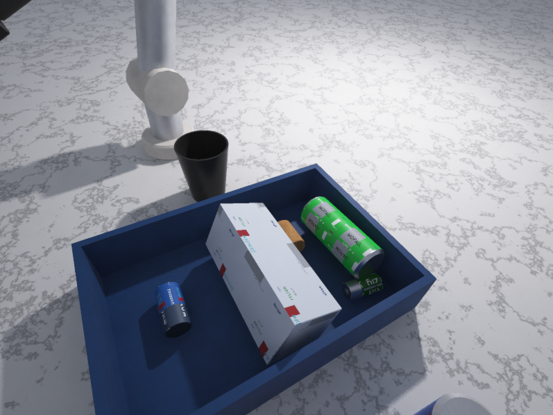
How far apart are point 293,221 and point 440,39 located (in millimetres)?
1252

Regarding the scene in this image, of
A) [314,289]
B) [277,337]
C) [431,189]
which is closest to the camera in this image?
[277,337]

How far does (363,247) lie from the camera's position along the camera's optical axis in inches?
16.17

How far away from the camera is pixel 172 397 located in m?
0.34

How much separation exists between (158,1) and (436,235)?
58.7cm

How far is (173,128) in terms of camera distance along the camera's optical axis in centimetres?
62.5

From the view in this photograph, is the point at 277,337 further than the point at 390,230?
No

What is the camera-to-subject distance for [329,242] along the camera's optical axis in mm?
444

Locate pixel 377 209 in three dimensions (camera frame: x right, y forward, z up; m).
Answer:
(0.186, 0.570, -0.005)

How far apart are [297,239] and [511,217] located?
417 millimetres

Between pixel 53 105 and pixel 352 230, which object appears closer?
pixel 352 230

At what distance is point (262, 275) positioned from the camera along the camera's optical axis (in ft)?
1.14

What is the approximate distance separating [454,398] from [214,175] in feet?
1.36

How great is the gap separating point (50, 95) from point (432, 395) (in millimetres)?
1034

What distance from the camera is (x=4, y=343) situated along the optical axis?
37.9 centimetres

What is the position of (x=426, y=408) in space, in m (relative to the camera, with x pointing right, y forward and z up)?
(0.122, 0.253, -0.163)

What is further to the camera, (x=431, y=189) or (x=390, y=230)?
(x=431, y=189)

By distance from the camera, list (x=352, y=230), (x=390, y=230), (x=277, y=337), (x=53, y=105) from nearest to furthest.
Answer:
(x=277, y=337) → (x=352, y=230) → (x=390, y=230) → (x=53, y=105)

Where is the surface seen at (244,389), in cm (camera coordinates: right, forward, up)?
(-3.0, 28.8, -16.9)

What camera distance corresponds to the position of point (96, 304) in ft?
1.19

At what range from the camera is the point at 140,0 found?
48.0 centimetres

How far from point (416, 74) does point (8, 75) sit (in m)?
1.24

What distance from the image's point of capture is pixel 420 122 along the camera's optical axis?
80.4 cm
